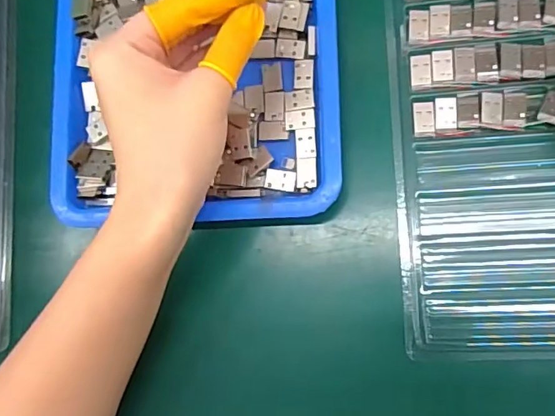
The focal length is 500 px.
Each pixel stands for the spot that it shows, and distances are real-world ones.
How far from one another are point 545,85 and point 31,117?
1.095ft

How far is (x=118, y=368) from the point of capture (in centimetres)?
27.7

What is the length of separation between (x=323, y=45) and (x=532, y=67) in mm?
117

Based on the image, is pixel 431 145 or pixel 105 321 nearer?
pixel 105 321

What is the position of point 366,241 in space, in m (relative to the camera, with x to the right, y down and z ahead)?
(0.052, 0.019, 0.287)

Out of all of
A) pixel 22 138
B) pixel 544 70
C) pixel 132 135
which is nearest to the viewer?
pixel 132 135

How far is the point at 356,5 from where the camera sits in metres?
0.309

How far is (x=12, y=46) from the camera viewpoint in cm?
35.4

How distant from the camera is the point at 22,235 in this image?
34.6 cm

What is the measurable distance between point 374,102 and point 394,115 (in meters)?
0.017

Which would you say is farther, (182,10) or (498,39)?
(498,39)

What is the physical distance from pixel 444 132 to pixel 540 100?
0.175 ft

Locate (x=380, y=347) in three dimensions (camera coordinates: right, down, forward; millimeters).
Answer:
(58, 78, 276)

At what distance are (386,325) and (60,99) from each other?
0.776 feet

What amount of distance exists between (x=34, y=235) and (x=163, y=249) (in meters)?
0.158

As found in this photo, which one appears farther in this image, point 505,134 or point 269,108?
point 269,108

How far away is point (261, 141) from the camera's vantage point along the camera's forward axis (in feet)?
0.983

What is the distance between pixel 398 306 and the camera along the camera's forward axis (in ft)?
0.908

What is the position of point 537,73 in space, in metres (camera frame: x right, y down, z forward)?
(0.144, -0.074, 0.267)

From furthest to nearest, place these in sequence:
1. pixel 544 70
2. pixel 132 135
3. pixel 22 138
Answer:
pixel 22 138, pixel 544 70, pixel 132 135

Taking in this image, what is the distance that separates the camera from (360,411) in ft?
0.898

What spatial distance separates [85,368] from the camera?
0.261 m

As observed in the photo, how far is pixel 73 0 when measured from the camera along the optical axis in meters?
0.320
